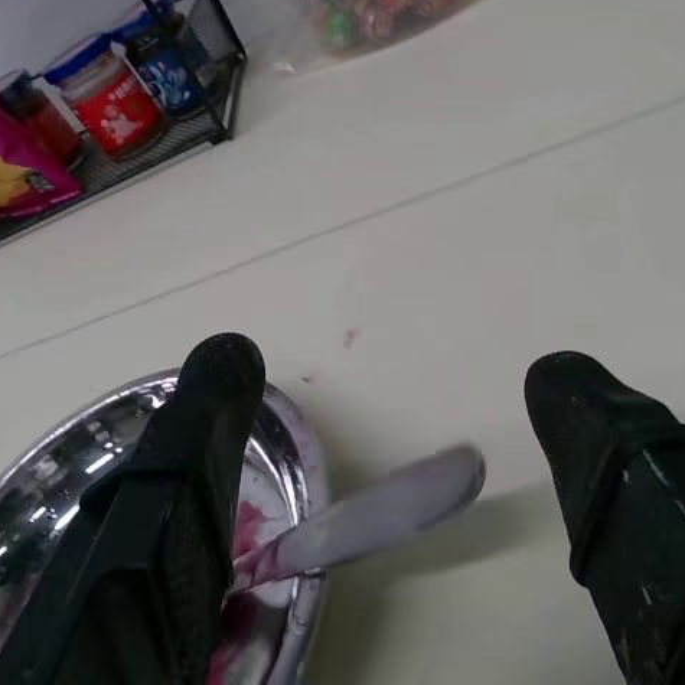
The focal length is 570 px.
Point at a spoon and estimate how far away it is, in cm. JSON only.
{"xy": [322, 544], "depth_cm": 12.5}
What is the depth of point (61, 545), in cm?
6.3
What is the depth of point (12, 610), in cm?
18.4
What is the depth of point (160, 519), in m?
0.062
